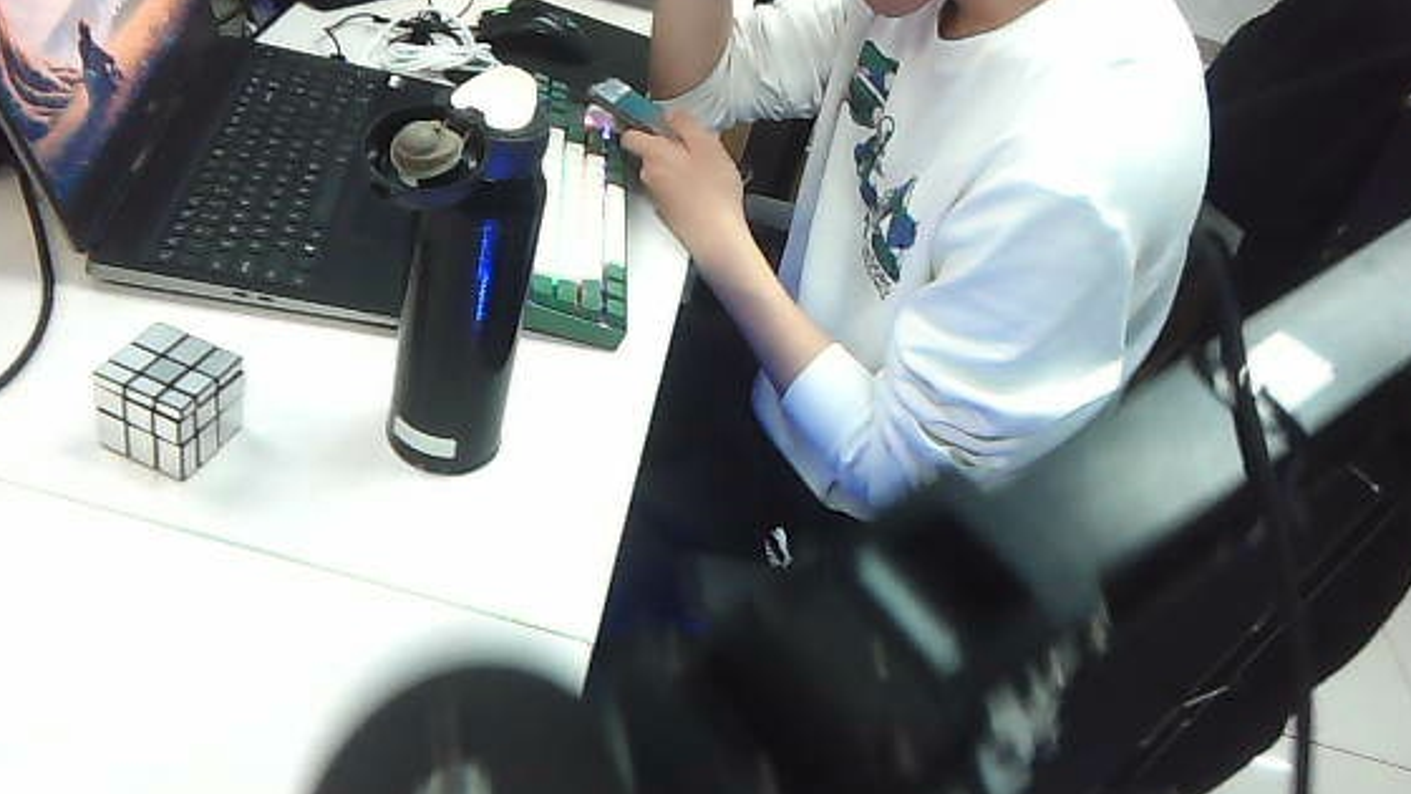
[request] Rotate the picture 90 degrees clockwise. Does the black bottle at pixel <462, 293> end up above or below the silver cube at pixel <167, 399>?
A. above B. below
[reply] B
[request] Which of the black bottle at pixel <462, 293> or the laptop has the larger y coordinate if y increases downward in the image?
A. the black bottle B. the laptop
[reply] A
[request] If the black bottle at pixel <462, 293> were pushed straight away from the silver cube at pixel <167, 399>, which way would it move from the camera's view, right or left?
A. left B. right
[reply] B
